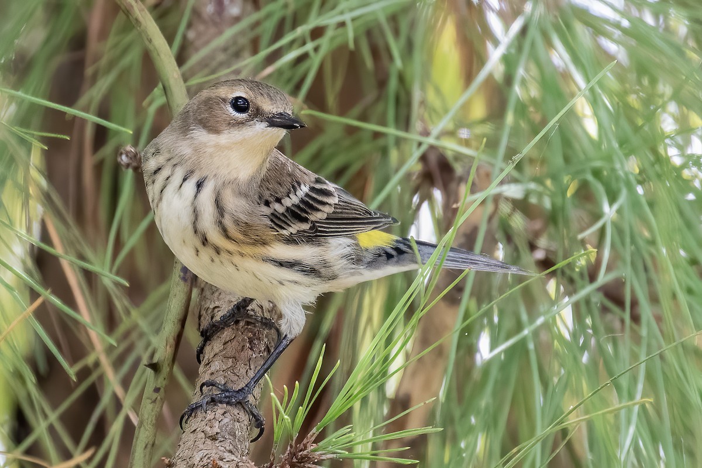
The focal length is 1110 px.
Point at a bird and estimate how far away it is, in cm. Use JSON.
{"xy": [268, 210], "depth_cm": 28.3}
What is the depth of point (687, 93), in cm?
25.0
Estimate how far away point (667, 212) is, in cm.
23.7
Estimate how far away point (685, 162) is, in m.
0.249
